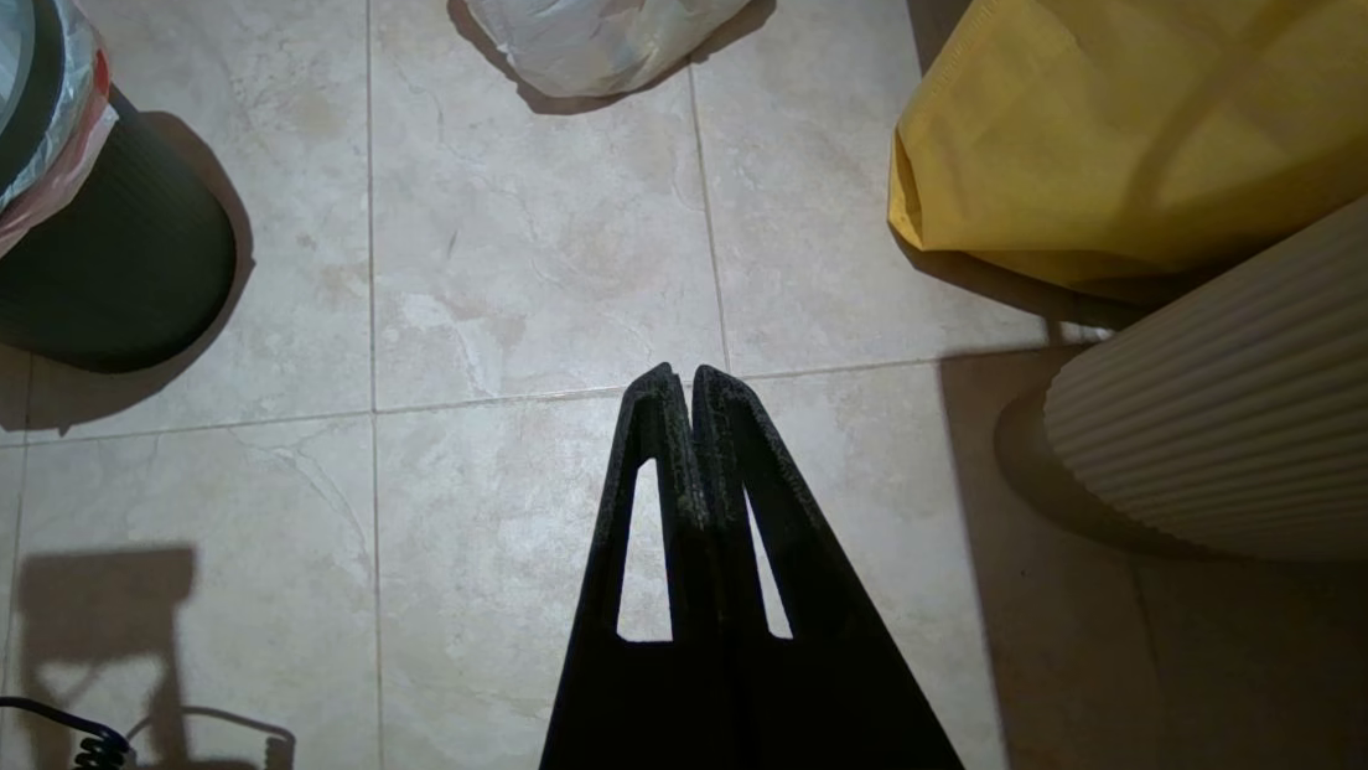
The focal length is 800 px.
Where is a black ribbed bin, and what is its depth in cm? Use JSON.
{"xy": [104, 294], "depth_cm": 58.7}
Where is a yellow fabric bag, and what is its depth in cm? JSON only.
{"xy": [1155, 114], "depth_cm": 46.3}
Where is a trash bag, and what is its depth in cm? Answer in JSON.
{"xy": [589, 31], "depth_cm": 63.2}
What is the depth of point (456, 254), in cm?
70.4
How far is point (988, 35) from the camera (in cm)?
52.2
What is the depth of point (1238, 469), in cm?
40.3
